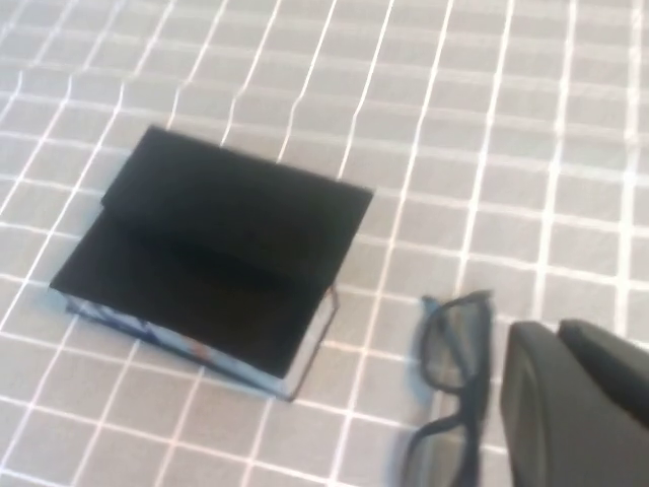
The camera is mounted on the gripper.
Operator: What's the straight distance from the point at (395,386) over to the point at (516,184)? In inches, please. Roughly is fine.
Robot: around 7 inches
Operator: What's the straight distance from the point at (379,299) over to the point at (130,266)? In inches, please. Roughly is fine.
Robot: around 6 inches
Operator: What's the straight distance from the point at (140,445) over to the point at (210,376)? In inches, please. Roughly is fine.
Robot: around 2 inches
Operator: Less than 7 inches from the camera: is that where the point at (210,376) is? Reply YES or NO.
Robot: NO
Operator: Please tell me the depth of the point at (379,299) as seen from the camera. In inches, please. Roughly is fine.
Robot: around 16 inches
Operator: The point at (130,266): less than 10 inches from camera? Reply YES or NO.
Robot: NO
